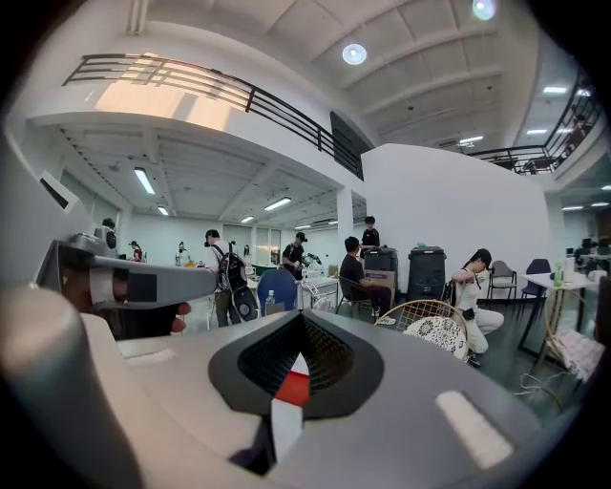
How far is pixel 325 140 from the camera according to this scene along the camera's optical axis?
9.200ft

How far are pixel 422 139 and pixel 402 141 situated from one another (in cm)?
79.5

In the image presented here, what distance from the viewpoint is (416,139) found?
3.997m

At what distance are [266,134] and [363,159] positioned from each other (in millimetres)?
2798

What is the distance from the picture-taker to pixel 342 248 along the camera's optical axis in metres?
2.748

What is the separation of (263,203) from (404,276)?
14.315ft

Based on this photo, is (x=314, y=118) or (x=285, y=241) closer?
(x=314, y=118)

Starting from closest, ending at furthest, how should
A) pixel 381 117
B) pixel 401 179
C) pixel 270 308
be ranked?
1. pixel 270 308
2. pixel 401 179
3. pixel 381 117

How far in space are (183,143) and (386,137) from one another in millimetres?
6789

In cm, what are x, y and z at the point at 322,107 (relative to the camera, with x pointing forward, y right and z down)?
(290.5, 48.0, -342.4)

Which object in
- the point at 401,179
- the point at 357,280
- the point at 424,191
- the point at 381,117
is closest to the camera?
the point at 357,280

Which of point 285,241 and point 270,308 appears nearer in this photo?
point 270,308

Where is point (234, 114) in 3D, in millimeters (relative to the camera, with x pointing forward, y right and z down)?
(1339, -854, -1568)

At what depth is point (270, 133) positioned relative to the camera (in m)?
1.689

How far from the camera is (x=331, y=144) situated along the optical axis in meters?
2.922

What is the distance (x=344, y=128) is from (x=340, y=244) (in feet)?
13.592

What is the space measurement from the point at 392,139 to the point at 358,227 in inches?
156.57

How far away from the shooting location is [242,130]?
1421mm

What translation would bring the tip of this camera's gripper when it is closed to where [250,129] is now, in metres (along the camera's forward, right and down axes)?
(1.389, -0.659, -1.460)

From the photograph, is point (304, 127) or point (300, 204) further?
point (300, 204)

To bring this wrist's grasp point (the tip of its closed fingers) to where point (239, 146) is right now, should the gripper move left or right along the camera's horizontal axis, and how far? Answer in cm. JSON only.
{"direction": "left", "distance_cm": 81.2}

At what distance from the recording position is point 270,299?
46.84 inches

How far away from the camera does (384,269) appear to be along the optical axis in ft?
7.398

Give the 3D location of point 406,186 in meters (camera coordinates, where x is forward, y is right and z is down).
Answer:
(2.564, 2.164, -1.143)

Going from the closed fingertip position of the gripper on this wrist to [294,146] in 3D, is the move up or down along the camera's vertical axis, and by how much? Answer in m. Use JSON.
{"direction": "up", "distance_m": 1.479}

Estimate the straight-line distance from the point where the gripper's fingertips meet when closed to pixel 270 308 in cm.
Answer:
51.8

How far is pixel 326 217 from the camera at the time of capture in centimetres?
579.5
